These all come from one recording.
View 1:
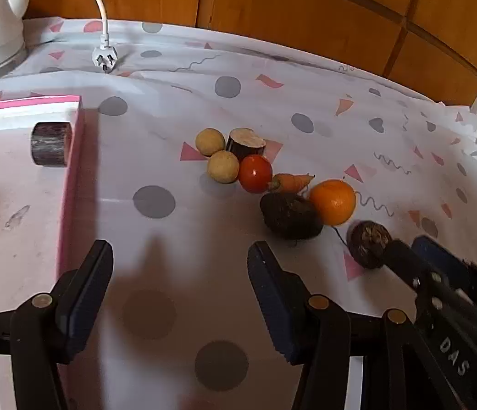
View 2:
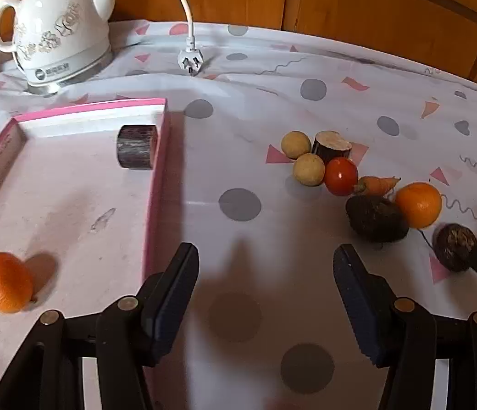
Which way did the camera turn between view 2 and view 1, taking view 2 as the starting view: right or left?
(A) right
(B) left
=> (A) right
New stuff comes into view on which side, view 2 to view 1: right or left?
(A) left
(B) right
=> (B) right
